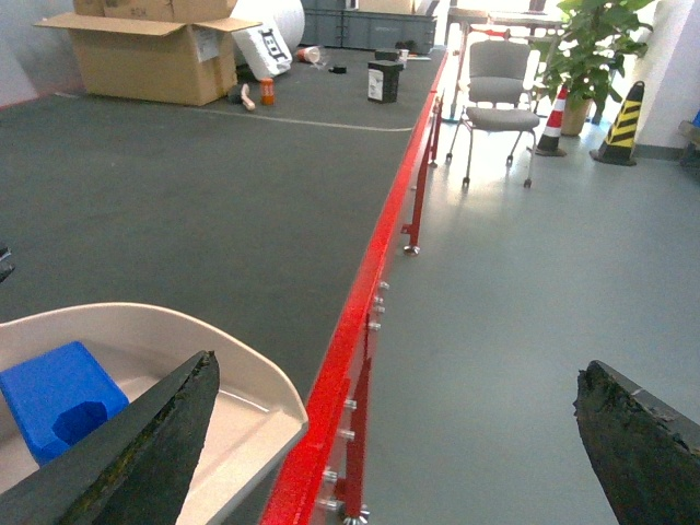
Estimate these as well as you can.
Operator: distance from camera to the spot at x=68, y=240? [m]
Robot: Somewhere near 0.733 m.
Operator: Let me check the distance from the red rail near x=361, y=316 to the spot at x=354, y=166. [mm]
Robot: ~579 mm
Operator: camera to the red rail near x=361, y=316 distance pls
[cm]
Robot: Roughly 59.4 cm.
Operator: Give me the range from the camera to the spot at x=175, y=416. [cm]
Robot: It's about 7.9 cm away.
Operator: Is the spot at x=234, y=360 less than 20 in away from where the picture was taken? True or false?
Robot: True.
